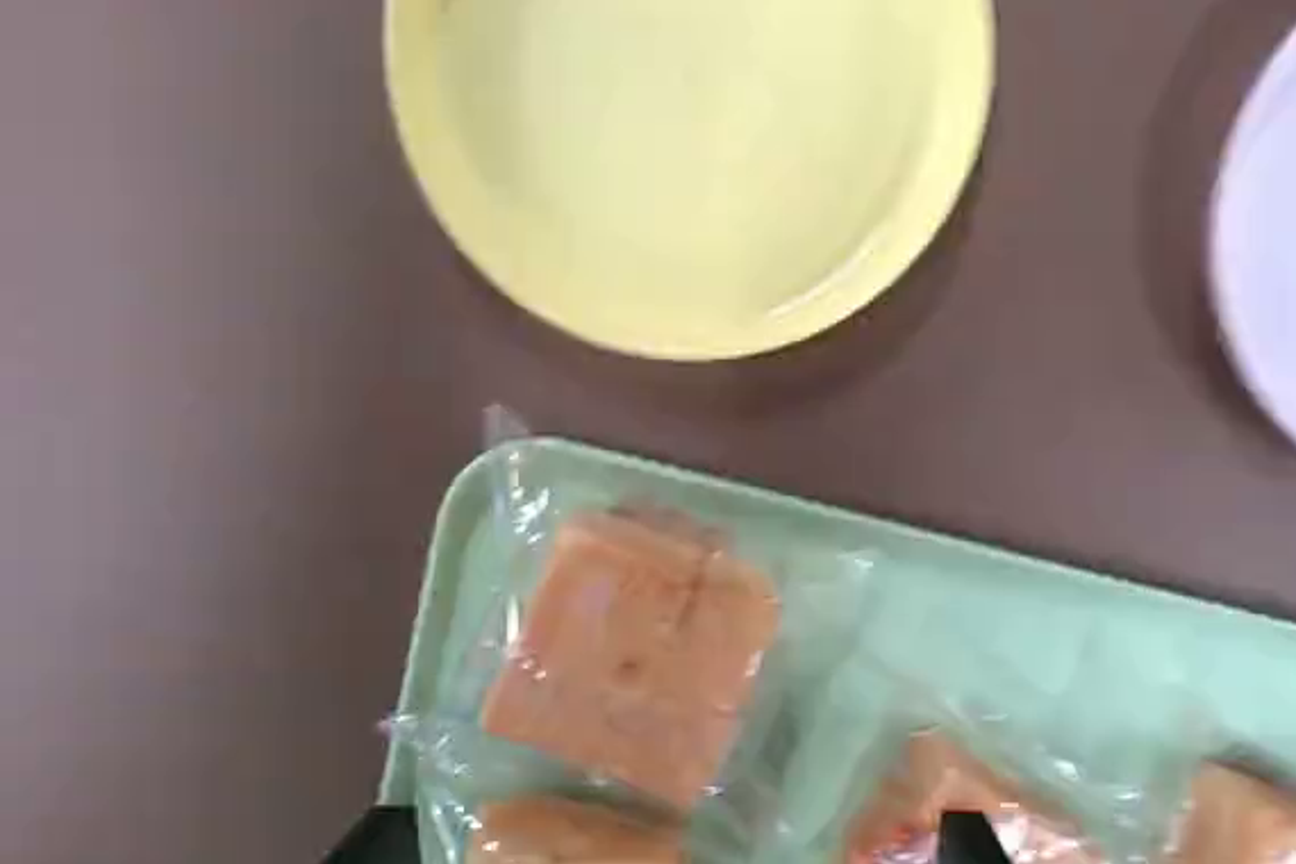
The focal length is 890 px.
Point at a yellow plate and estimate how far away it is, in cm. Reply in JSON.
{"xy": [690, 169], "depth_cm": 28.6}
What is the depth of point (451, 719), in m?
0.307
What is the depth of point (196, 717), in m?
0.305
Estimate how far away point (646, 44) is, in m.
0.280
